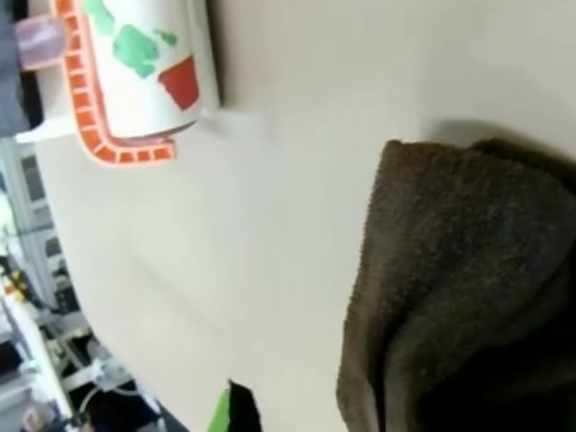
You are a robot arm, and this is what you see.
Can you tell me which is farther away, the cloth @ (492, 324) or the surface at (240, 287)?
The surface at (240, 287)
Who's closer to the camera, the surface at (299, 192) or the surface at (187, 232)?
The surface at (299, 192)
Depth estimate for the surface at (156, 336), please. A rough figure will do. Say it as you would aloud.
Fifty-five centimetres
